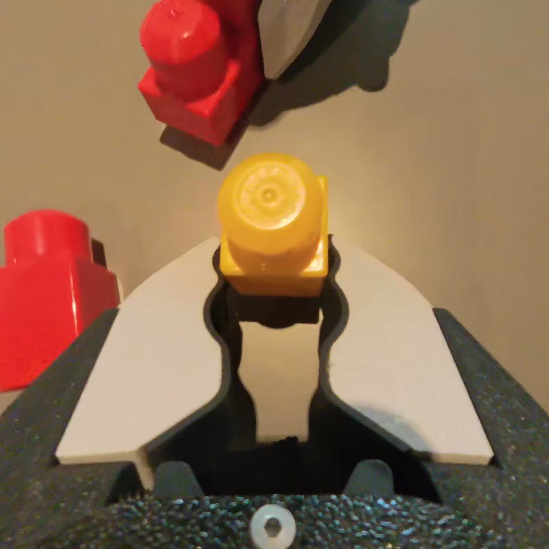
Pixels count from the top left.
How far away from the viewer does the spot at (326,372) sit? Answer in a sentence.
Seen from the camera, the spot at (326,372) lies at a depth of 7.6 cm.

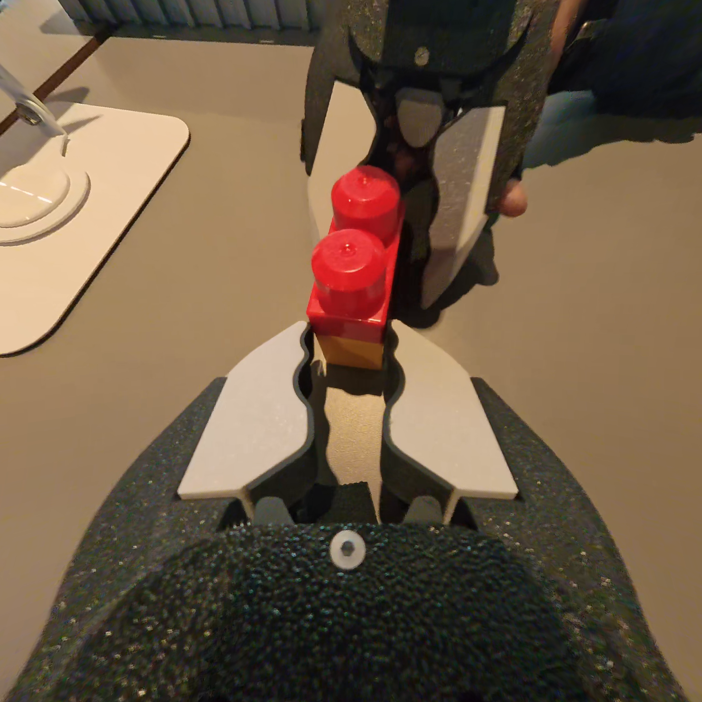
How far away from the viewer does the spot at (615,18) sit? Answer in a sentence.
Seen from the camera, the spot at (615,18) lies at a depth of 17.6 cm.

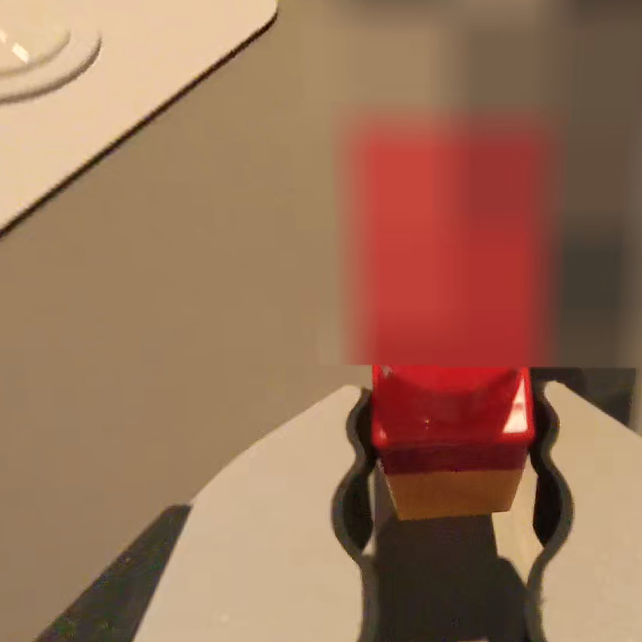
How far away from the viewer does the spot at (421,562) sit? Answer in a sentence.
Seen from the camera, the spot at (421,562) lies at a depth of 17.7 cm.

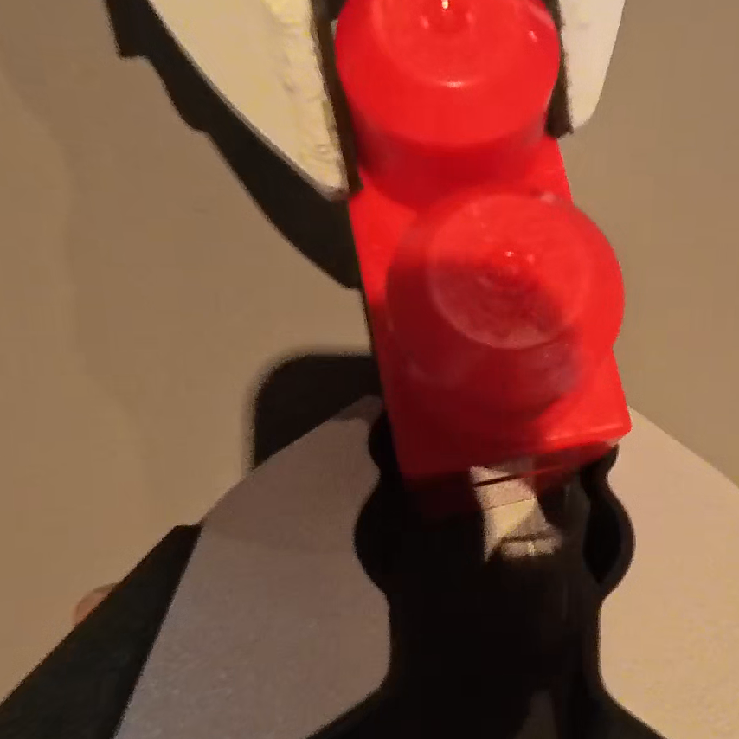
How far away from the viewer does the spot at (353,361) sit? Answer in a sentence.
Seen from the camera, the spot at (353,361) lies at a depth of 15.5 cm.

